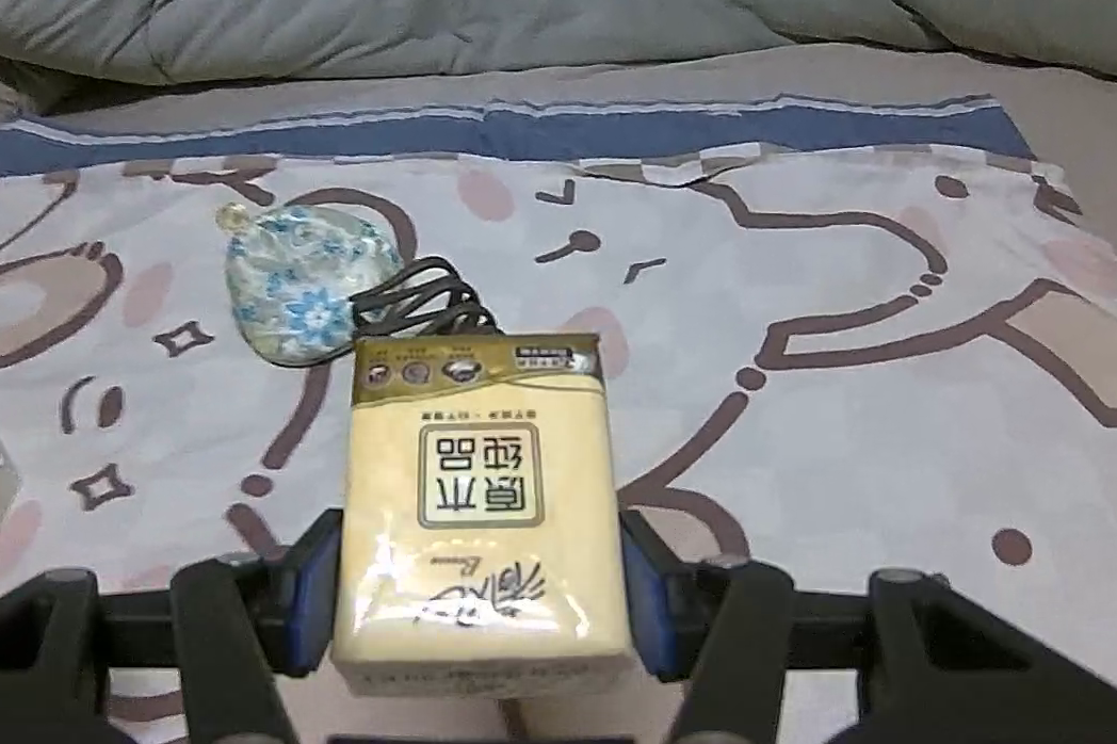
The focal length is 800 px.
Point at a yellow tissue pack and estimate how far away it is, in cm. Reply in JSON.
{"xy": [480, 531], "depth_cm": 12.6}
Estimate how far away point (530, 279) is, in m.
0.42
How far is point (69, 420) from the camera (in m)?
0.37
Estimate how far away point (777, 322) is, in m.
0.38
